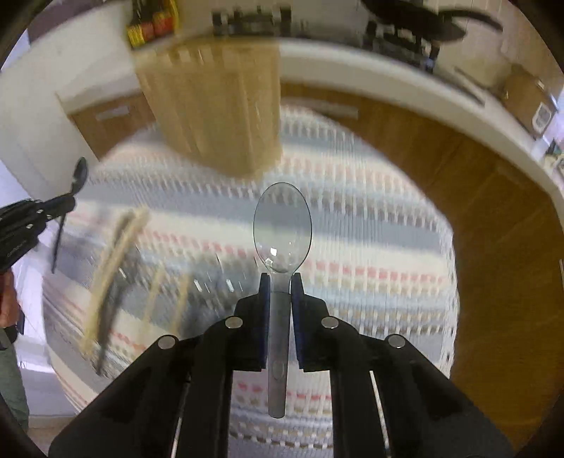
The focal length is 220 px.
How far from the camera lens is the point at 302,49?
0.22m

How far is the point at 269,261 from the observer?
13.1 centimetres

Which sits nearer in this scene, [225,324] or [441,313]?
[225,324]

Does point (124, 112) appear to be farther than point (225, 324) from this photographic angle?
Yes

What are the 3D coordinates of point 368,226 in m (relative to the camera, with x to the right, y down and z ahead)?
(0.091, -0.003, 0.216)

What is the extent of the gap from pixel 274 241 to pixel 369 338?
0.266ft

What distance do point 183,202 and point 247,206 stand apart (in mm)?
75

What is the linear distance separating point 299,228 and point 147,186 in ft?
0.72

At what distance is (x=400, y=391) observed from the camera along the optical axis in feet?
0.15

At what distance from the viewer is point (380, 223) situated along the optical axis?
21.7cm

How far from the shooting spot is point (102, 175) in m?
0.25

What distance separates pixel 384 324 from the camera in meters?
0.17

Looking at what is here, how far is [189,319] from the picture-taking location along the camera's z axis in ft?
0.56

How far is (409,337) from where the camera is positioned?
0.16 metres

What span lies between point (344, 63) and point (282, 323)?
0.929 ft

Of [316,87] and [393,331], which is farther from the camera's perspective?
[316,87]

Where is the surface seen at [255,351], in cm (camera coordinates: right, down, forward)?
(-0.9, 4.4, 6.8)

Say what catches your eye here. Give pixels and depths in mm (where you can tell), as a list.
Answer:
- chopsticks (113, 267): 189 mm
- clear spoon (282, 232)
